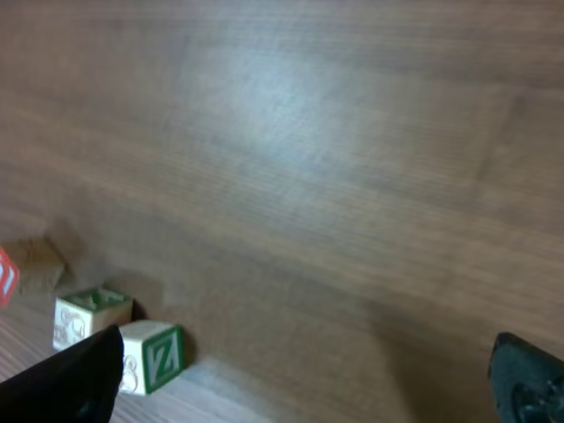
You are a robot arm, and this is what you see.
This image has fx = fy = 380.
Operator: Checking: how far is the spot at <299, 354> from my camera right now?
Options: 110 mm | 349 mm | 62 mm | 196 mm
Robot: 196 mm
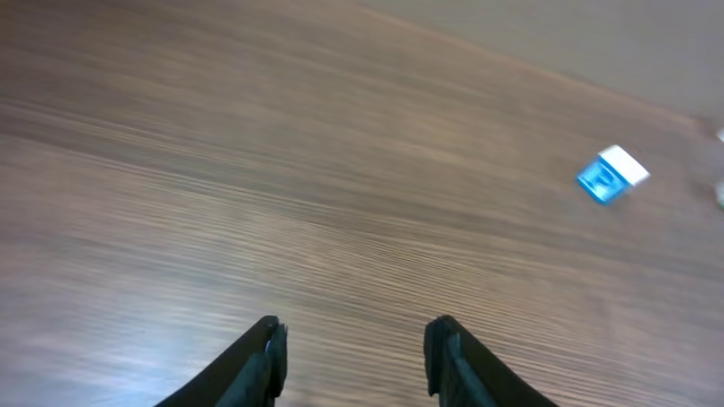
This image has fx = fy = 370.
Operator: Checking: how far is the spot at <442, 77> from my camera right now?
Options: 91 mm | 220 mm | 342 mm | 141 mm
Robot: 342 mm
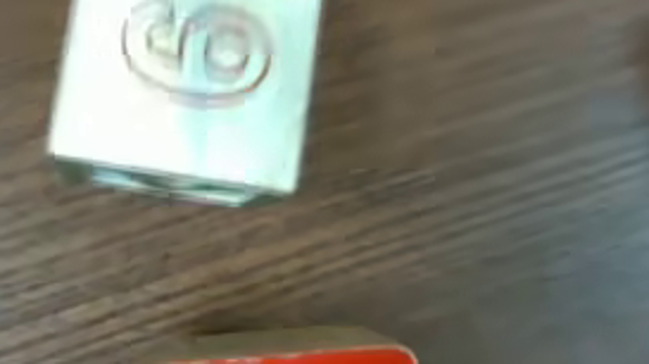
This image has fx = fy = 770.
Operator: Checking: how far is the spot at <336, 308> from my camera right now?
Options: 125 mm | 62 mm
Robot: 125 mm
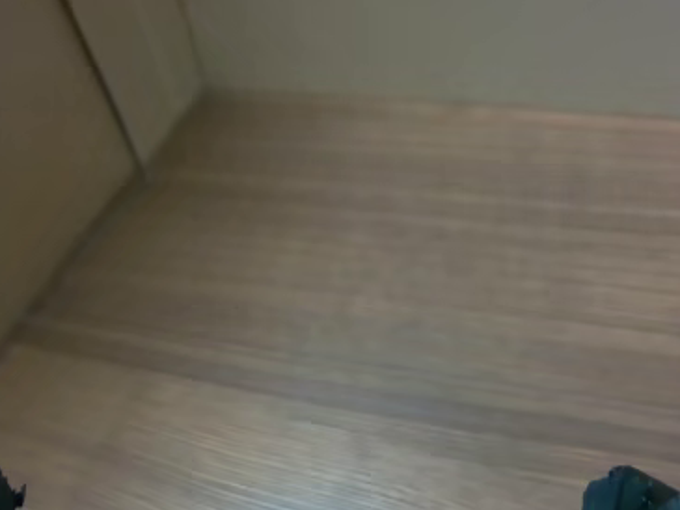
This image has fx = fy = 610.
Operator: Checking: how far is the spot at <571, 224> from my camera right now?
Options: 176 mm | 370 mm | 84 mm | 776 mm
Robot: 370 mm
